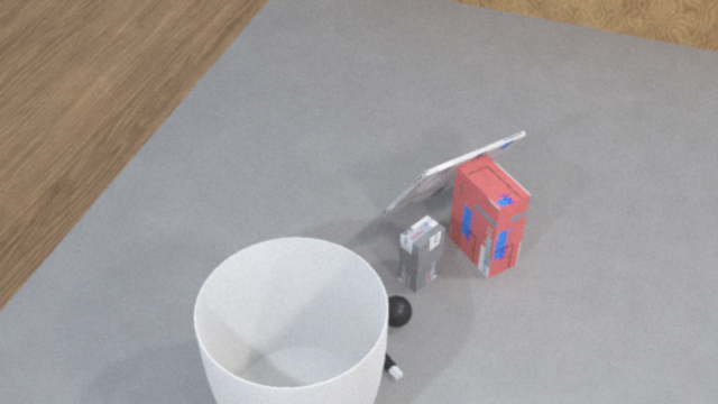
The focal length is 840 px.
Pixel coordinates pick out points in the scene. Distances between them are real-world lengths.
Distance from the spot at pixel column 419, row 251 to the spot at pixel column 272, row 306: 208 mm
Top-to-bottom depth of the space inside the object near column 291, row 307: 184 mm
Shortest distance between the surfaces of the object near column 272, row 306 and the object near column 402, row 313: 65 mm
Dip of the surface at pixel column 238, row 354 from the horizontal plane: 78°
